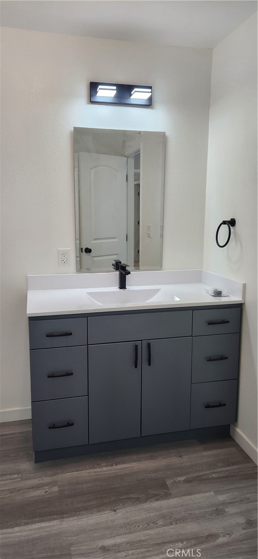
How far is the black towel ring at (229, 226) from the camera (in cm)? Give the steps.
Opposite edges: (231, 218), (220, 248)
Actual span ~ 19.4 cm
Apparent span = sqrt((231 - 220)**2 + (248 - 218)**2) = 32 px
Focal length ~ 390 px
Distance = focal length * actual span / apparent span = 390 * 19.4 / 32 = 236.4 cm
